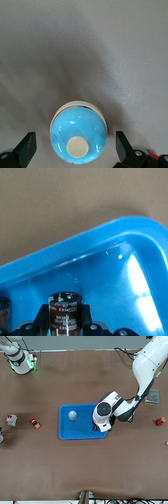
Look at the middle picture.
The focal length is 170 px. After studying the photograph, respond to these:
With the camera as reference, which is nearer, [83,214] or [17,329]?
[17,329]

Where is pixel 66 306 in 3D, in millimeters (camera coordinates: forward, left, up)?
(134, 14, -44)

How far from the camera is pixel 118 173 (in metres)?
0.149

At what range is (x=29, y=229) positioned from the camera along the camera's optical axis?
16.5 cm

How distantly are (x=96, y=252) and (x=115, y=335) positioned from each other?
7.6 cm

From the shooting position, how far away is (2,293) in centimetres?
17.8

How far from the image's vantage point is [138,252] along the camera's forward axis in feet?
0.513

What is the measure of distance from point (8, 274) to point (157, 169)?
0.154 m

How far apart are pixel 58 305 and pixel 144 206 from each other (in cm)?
11.4

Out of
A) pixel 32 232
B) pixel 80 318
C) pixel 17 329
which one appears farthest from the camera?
pixel 32 232

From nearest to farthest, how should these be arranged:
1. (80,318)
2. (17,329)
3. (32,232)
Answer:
(17,329)
(80,318)
(32,232)

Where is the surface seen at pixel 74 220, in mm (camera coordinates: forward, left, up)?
(160, 9, 29)

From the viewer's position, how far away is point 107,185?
15.2 centimetres

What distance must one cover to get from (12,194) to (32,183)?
0.022 m

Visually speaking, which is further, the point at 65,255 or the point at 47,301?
the point at 47,301

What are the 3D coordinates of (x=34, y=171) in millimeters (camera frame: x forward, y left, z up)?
(154, 46, 74)

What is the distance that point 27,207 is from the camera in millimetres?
161

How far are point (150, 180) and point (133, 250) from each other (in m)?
0.062

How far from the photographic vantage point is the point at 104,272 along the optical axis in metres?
0.165

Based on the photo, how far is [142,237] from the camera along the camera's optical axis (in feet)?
0.422

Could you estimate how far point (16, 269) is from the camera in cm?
13.8

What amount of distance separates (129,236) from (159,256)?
2.8 centimetres

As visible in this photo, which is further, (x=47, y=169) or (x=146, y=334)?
(x=146, y=334)
